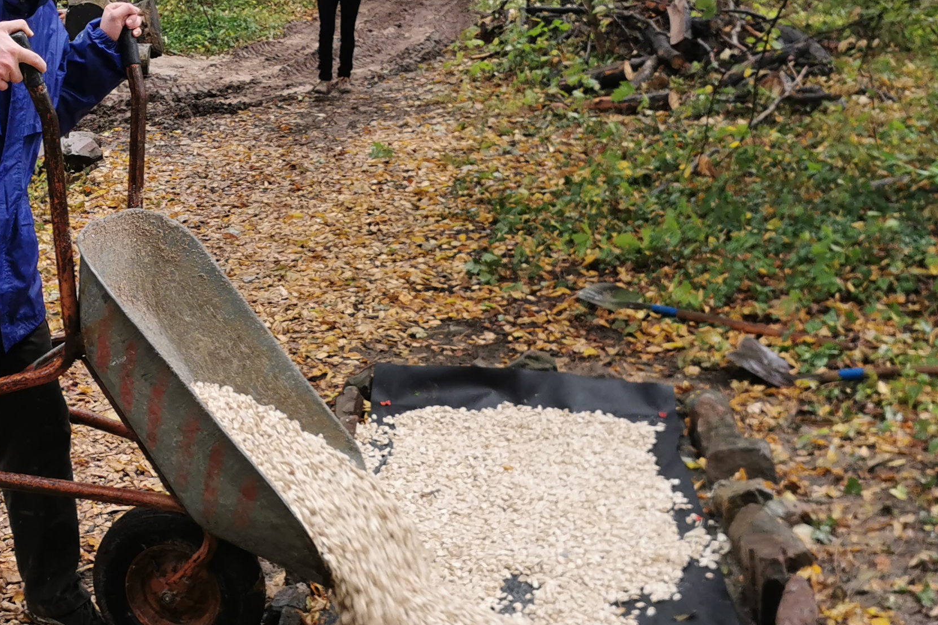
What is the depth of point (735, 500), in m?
3.990
